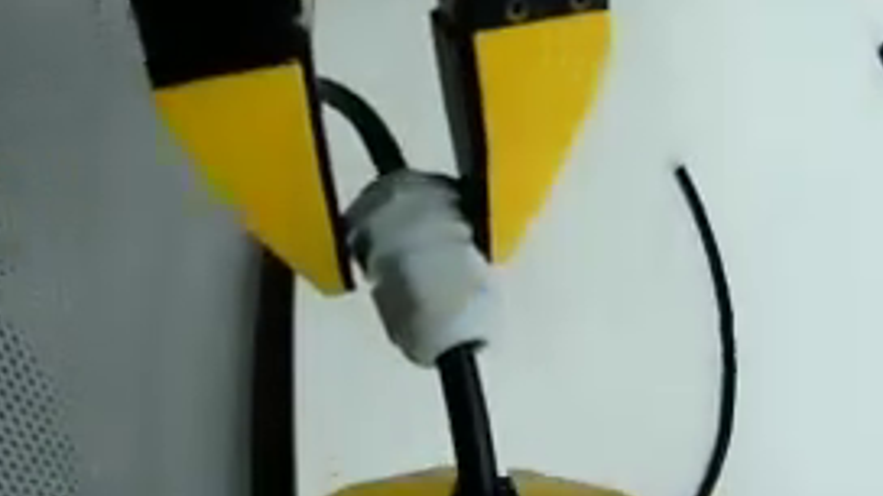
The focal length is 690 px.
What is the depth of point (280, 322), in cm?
30.6
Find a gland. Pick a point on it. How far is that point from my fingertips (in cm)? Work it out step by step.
Where the fingertips would meet: at (511, 485), depth ≈ 12.5 cm
Gland: at (423, 290), depth ≈ 10.3 cm
Forward = object depth - fingertip depth = 10.3 - 12.5 = -2.2 cm
Right of the fingertips ≈ -1.4 cm
Down from the fingertips ≈ -4.4 cm
Total distance = √(forward² + right² + down²) = √((-2.2)² + (-1.4)² + (-4.4)²) = 5.1 cm
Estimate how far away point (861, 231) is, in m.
0.47
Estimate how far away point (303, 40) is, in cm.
8.5
